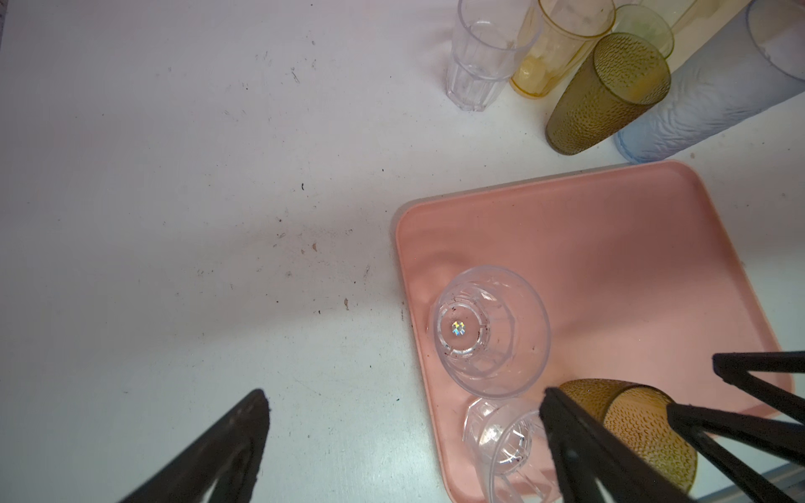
1. What does the dimpled olive-brown tumbler near x=619, y=84 measure across? Use cm. Leave out the unit.
7.0
2. What depth does the camera see the salmon-pink tray at? Use cm. Leave out the unit.
31.8
3. Kindly provide the distance between the dimpled olive-brown tumbler near x=619, y=84 and the salmon-pink tray near x=616, y=242. Use cm. Leave out the unit.
15.2
